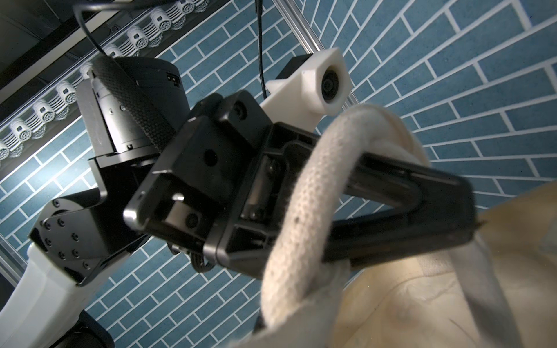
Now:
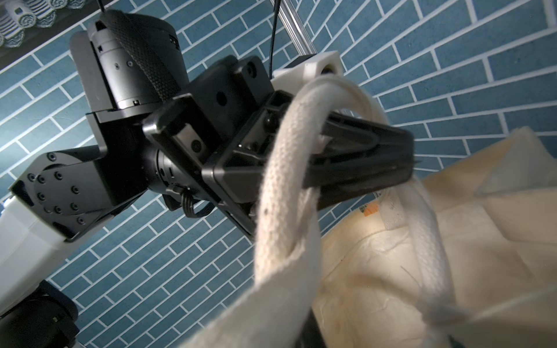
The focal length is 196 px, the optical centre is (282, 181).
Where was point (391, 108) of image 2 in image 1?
[428, 126]
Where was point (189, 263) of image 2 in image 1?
[220, 290]
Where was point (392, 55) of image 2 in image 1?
[425, 72]
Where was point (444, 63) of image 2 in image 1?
[492, 75]
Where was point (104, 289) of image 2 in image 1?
[143, 312]
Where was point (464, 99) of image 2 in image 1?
[524, 113]
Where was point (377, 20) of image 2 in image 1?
[406, 38]
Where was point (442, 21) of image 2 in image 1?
[485, 32]
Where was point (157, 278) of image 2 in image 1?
[190, 303]
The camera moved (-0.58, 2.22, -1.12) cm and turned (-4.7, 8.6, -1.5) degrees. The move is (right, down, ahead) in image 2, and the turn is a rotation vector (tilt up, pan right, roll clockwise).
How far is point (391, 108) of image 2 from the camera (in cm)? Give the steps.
Same point in image 1: (428, 126)
Lens distortion: small
Corrected for the turn = (428, 126) rotated by (4.7, -8.6, 1.5) degrees = (391, 117)
Shift in y = 117 − 108 = 9 px, too small to triangulate
Estimated depth ≈ 46.6 cm
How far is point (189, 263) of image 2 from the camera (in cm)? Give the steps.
Same point in image 1: (220, 290)
Lens distortion: small, but non-square pixels can throw off triangulation
Estimated depth ≈ 60.5 cm
